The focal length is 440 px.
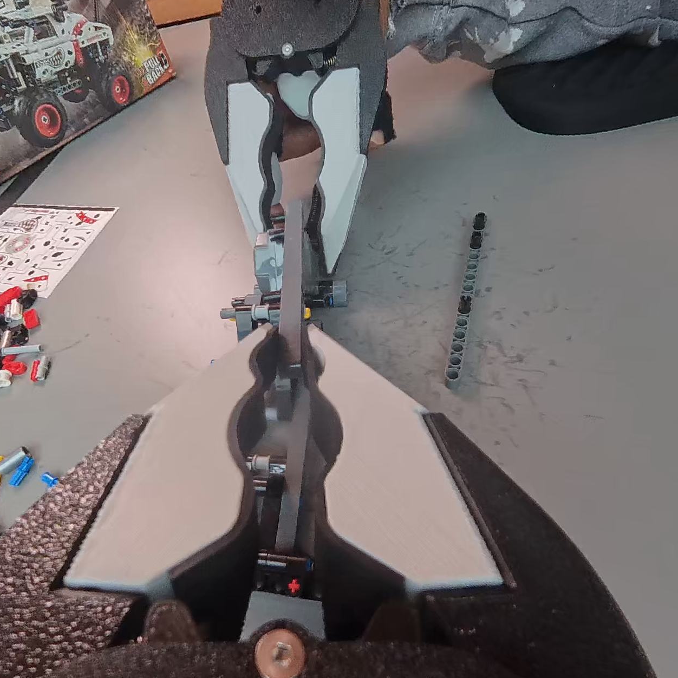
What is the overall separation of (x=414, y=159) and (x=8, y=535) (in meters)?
0.334

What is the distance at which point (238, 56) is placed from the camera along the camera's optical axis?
0.244m

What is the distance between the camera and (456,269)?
0.860 ft

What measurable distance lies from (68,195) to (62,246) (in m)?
0.081

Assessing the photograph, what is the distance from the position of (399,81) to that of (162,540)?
17.49 inches

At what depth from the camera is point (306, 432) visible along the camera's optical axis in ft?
0.603

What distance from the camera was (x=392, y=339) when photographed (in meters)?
0.237

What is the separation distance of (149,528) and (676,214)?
303 millimetres

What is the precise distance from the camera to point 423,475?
0.081m

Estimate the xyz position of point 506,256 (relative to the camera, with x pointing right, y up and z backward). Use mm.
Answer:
(92, 44, -262)

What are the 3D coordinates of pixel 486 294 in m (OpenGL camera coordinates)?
(0.078, 0.021, -0.247)

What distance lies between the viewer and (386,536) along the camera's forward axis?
0.069m

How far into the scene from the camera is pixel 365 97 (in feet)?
0.771

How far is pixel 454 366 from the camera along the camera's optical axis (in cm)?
21.2

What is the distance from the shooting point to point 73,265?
329 millimetres

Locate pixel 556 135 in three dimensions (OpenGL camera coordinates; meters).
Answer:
(0.144, 0.134, -0.325)
